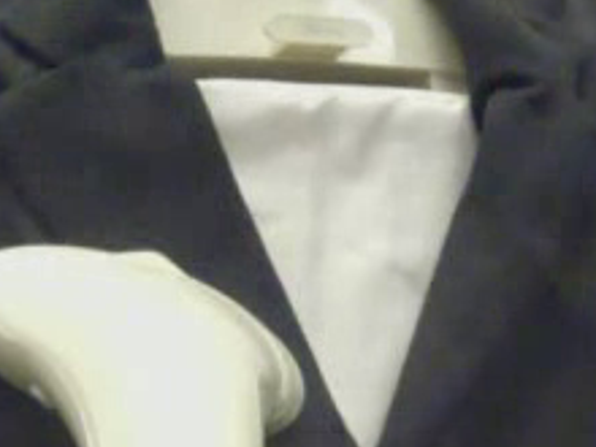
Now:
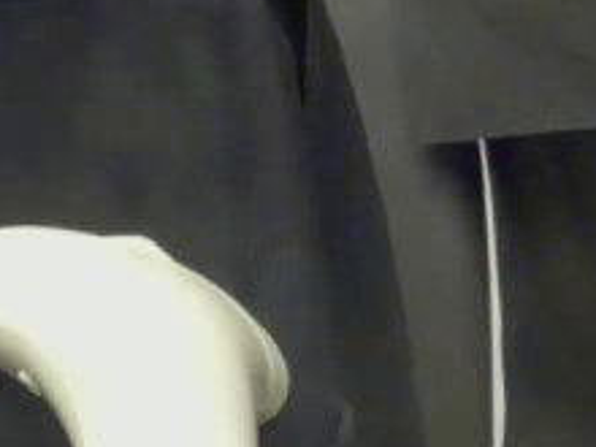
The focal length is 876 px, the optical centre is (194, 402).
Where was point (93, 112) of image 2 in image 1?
out of view
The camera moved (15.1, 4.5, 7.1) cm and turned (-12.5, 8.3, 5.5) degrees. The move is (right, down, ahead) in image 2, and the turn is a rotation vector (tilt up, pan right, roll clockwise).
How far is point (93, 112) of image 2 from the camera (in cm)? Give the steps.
Same point in image 1: out of view, so can't triangulate
Depth: about 27.5 cm
